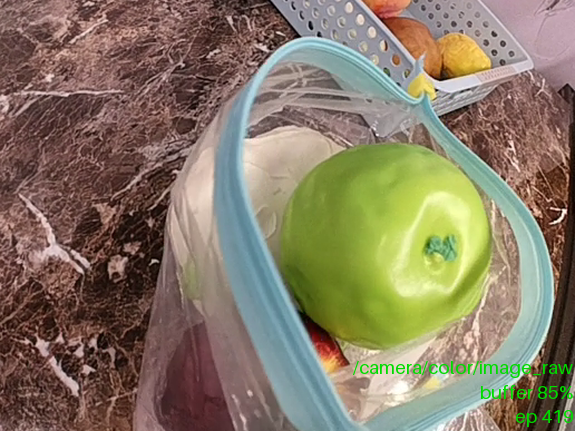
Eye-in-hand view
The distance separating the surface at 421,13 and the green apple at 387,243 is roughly 42 cm.
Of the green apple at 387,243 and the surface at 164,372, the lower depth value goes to the green apple at 387,243.
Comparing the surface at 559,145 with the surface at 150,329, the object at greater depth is the surface at 559,145.
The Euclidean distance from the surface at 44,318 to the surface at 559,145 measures 60 cm.
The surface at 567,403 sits 27 cm from the camera.
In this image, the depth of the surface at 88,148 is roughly 23 cm.
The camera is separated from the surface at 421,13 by 41 cm.
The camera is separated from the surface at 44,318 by 18 cm.
